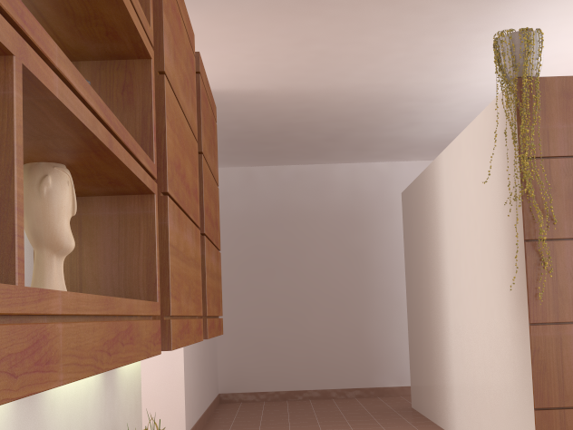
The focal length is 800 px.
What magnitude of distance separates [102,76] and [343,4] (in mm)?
2487

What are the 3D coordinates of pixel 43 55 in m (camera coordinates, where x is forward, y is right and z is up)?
(1.07, -0.32, 0.21)

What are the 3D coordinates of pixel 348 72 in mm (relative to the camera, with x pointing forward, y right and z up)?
(5448, 417, 956)

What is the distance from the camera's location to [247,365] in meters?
8.41

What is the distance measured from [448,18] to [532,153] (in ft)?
3.44

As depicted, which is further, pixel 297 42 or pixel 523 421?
pixel 297 42

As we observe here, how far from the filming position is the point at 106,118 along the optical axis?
56.6 inches

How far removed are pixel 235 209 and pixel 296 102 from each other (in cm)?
265

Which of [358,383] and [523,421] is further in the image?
[358,383]

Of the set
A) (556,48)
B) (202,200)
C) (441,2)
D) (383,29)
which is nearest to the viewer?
(202,200)

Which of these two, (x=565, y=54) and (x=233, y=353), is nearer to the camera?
(x=565, y=54)

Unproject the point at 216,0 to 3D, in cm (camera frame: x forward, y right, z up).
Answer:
(416, -36, 109)

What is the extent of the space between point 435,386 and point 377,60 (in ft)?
8.44

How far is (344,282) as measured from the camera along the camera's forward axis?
336 inches

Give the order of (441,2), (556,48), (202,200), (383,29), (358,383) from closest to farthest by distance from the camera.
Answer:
(202,200) → (441,2) → (383,29) → (556,48) → (358,383)

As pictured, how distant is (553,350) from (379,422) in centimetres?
288

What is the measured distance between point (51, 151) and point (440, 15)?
343 cm

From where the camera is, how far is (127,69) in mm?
2020

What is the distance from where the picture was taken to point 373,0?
4232mm

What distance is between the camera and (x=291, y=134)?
285 inches

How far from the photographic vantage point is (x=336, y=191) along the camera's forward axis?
865cm

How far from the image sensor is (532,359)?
378cm

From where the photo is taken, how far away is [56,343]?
105 cm
